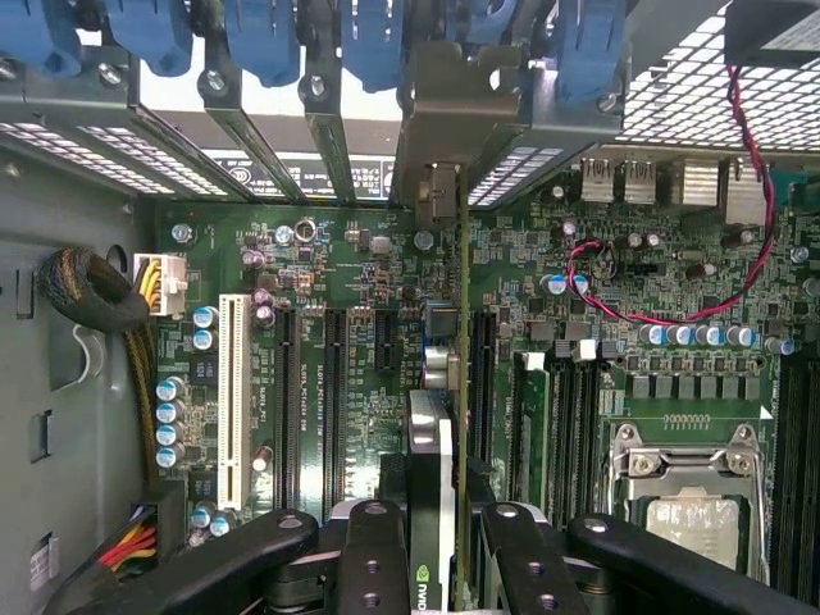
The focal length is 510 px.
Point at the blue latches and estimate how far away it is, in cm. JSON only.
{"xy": [258, 37], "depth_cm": 8.9}
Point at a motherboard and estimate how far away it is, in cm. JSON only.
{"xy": [346, 255], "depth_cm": 21.3}
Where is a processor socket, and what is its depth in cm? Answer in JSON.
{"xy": [693, 514], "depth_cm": 22.0}
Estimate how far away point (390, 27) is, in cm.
9.0
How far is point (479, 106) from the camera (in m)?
0.102
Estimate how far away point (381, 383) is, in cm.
21.5
